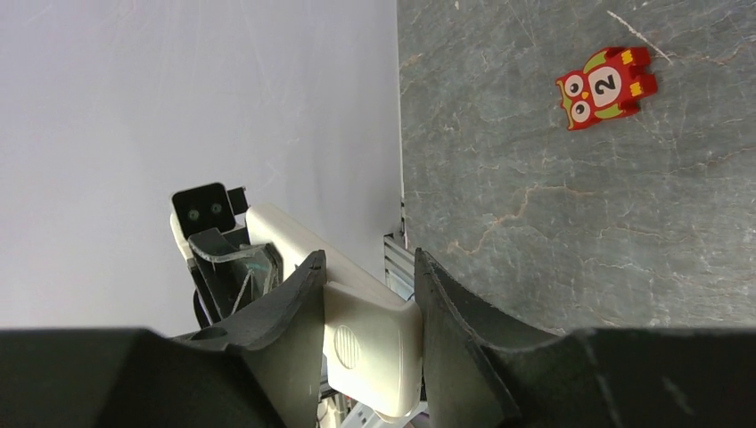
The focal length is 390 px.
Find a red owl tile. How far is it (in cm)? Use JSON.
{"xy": [604, 88], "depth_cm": 30.4}
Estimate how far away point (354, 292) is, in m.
0.139
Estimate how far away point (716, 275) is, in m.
0.275
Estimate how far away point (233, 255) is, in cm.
22.4
